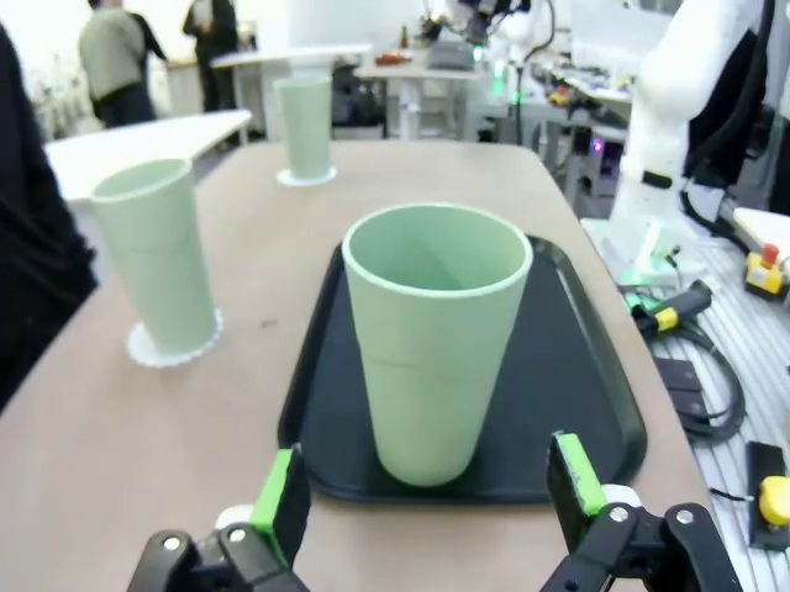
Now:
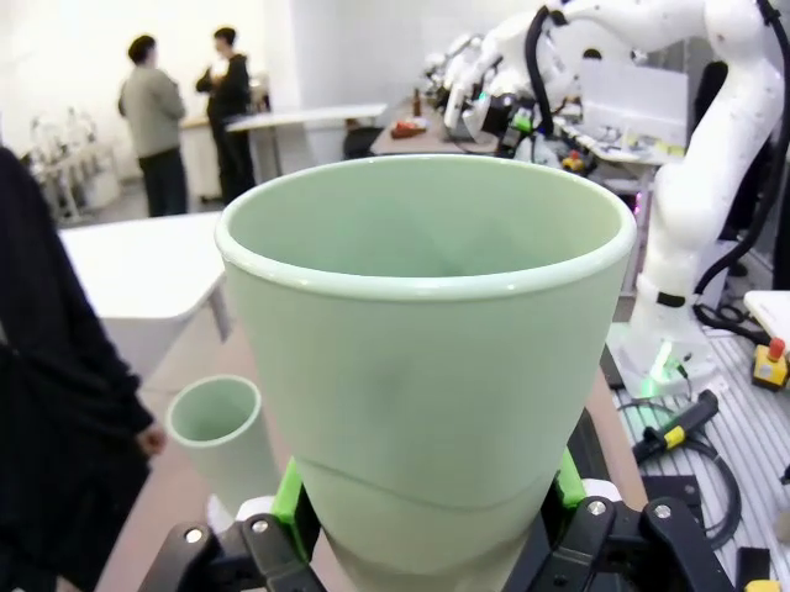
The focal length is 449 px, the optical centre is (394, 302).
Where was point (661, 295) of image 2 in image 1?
[646, 174]
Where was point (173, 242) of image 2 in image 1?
[146, 141]
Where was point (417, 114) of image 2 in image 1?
[404, 45]
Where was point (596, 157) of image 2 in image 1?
[584, 94]
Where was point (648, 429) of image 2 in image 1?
[637, 307]
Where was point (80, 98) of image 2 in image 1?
[67, 43]
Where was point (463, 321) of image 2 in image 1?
moved
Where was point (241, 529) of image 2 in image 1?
on the gripper
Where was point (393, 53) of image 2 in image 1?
out of view
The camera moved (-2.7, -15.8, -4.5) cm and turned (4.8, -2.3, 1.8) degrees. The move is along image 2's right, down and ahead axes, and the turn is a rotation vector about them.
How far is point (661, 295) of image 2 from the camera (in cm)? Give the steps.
Same point in image 1: (646, 174)
Lens distortion: too large to triangulate
Depth by eye ≈ 69.2 cm
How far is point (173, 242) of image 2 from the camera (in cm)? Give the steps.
Same point in image 1: (146, 141)
Lens distortion: too large to triangulate
Depth by eye ≈ 111.6 cm
